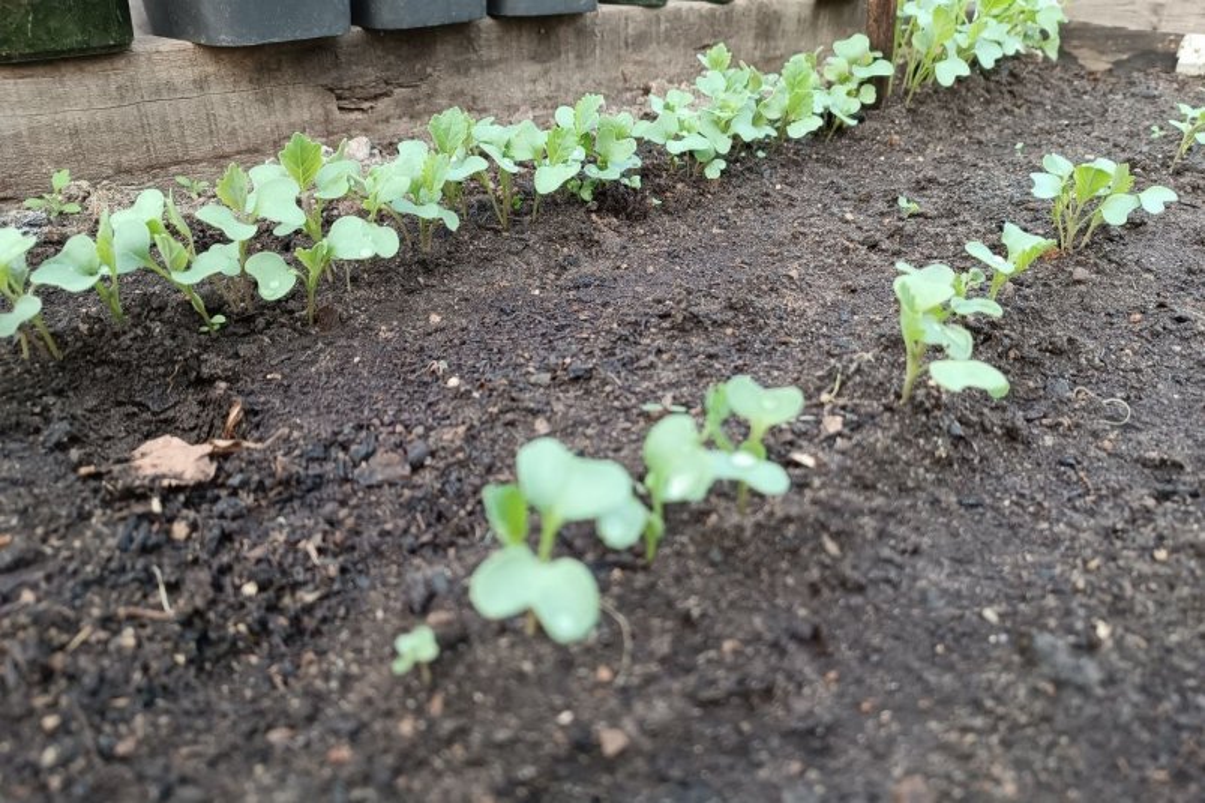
Quick one: depth of the brown dried leaf seen at (173,461) in centimetres?

42.7

